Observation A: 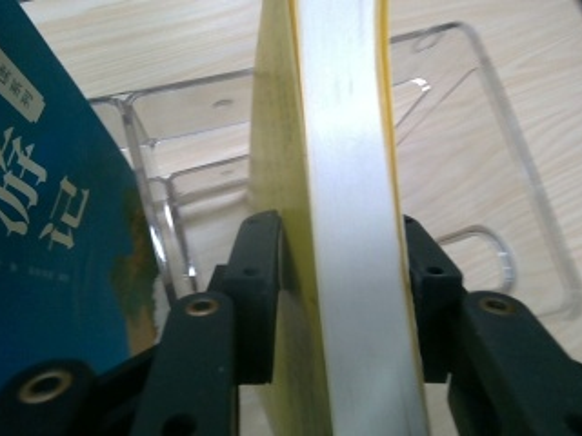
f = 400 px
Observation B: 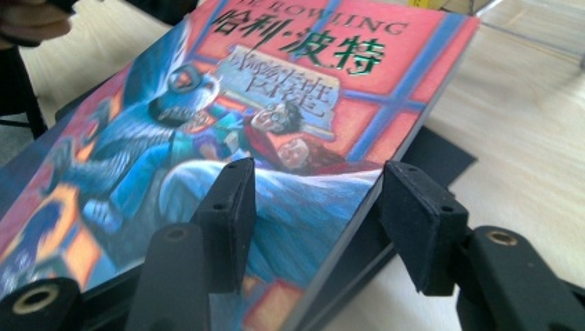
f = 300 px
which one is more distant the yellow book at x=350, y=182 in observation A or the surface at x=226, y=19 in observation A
surface at x=226, y=19 in observation A
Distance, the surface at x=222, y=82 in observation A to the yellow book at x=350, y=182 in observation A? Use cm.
10.9
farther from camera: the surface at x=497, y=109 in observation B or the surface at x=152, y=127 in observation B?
surface at x=497, y=109 in observation B
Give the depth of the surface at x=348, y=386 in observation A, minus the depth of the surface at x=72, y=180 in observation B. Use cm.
-5.2
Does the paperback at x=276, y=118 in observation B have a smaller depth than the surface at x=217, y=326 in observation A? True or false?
false
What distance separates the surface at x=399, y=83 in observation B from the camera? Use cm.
11.4
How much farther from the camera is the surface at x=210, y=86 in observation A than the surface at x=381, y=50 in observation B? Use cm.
3.2
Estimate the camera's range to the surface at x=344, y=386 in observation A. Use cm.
7.0
